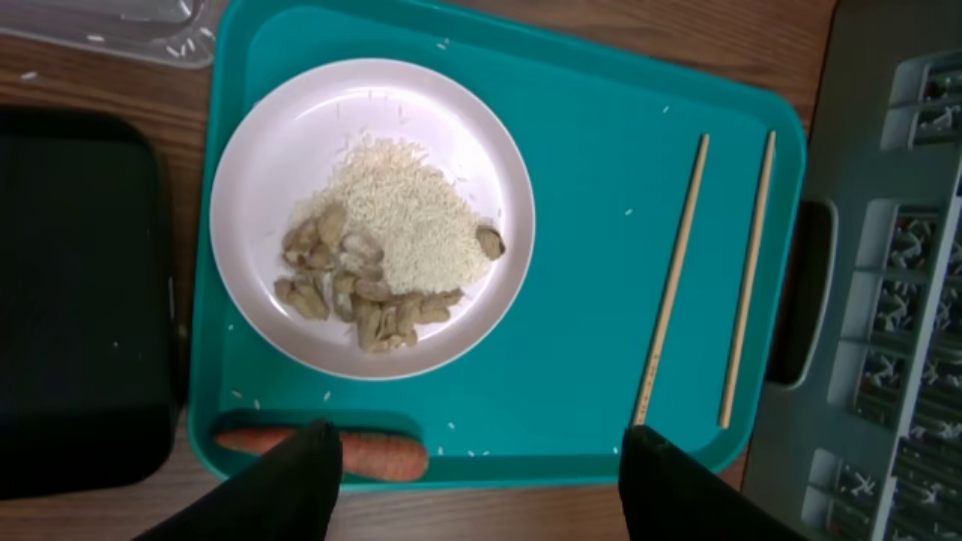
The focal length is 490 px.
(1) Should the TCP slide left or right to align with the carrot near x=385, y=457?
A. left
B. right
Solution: A.
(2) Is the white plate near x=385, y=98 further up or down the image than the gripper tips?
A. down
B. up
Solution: B.
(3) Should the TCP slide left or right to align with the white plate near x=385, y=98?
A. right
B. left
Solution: B.
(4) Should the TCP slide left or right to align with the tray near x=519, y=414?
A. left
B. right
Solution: B.
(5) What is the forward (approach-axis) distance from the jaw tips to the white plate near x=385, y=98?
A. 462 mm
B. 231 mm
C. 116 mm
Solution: B.
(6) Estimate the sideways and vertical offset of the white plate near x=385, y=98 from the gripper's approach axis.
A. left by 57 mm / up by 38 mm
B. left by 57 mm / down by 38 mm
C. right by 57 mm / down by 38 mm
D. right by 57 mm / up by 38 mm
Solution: A.
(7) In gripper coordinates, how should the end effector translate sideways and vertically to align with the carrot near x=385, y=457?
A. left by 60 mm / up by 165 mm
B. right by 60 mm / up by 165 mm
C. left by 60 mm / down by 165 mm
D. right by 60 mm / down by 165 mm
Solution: C.
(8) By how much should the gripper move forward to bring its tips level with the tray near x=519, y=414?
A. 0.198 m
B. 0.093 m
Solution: A.
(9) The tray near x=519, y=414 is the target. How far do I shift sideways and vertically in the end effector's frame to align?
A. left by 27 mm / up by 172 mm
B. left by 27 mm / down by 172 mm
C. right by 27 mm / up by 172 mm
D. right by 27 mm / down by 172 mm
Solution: D.
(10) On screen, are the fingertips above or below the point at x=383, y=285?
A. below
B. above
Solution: A.
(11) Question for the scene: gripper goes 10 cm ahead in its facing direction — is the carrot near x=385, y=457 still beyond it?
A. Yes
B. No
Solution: A.
